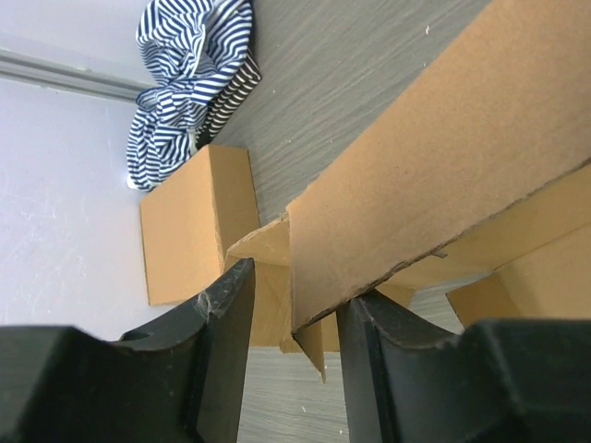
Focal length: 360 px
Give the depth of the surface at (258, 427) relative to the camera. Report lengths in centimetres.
48.3cm.

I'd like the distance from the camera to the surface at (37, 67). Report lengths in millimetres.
561mm.

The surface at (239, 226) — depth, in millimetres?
449mm.

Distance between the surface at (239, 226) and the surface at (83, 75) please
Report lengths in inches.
16.2in.

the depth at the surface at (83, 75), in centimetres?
60.2cm.

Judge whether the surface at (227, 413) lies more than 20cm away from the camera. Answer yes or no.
No.

